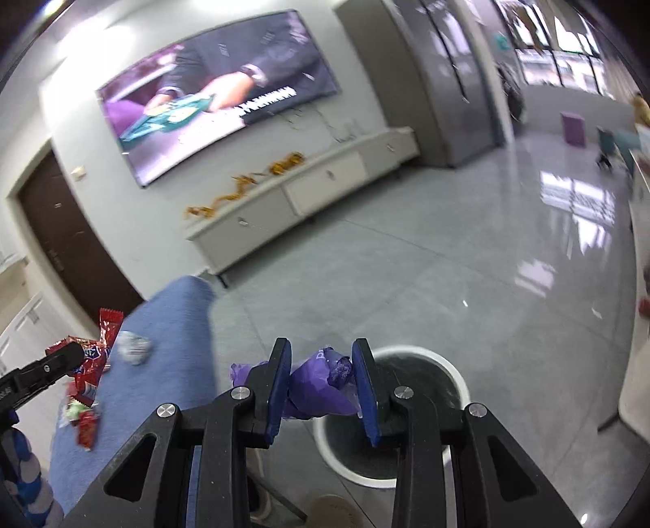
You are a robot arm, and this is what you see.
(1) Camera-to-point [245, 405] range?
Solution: Around 0.08 meters
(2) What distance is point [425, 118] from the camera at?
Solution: Around 1.50 meters
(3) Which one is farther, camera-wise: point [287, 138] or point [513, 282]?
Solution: Point [287, 138]
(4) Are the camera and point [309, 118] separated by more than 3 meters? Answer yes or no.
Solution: No
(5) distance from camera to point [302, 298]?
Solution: Around 1.13 meters
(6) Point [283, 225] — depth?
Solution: Around 1.53 meters
